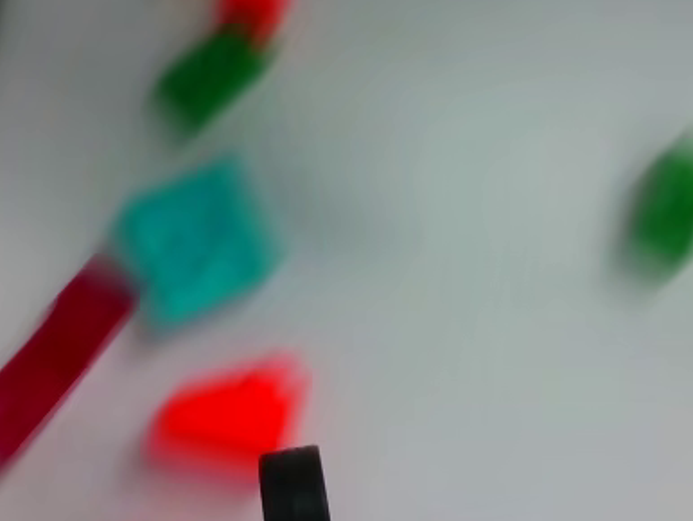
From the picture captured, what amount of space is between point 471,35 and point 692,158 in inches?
2.71

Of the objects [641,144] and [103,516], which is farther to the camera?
[641,144]

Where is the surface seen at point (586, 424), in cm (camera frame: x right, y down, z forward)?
(6.1, 4.2, 28.6)

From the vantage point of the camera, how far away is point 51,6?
28.9 cm

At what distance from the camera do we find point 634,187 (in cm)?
30.5

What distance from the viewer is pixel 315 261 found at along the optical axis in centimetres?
28.4

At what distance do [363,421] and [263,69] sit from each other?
0.096 meters

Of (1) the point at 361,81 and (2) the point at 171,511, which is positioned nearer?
(2) the point at 171,511

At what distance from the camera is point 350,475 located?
0.272 m

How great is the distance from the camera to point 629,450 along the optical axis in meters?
0.287

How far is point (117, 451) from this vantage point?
26.4 cm

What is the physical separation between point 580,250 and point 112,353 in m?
0.127

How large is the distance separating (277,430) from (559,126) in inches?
4.63

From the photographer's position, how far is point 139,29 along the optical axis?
29.1cm

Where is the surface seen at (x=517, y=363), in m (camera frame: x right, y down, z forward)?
(0.044, 0.027, 0.287)

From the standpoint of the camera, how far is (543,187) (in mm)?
301

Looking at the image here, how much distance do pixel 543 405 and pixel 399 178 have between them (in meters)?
0.070

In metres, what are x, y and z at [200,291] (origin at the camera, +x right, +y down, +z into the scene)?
(-0.036, 0.008, 0.267)

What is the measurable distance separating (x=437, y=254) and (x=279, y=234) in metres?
0.042

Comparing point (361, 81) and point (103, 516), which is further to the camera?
point (361, 81)

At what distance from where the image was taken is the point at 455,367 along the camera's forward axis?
0.284 meters
